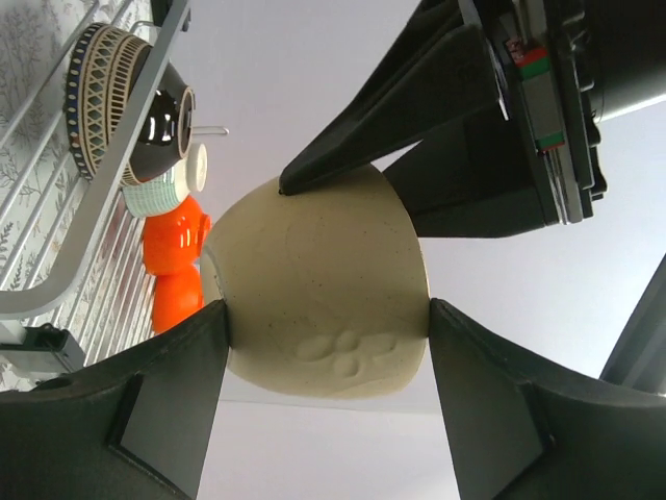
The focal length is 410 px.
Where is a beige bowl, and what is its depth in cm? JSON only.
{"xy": [317, 271], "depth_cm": 13.7}
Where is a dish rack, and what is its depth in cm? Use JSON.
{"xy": [94, 301], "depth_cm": 43.2}
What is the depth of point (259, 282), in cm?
13.9
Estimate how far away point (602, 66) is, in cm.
12.4
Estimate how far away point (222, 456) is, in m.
0.731
